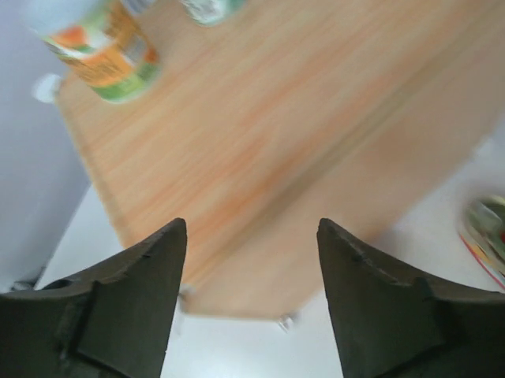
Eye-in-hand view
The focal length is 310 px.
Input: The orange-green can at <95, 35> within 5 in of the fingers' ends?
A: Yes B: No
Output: B
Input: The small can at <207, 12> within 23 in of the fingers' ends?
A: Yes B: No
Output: A
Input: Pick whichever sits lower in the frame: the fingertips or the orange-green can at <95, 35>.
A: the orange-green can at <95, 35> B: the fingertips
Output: B
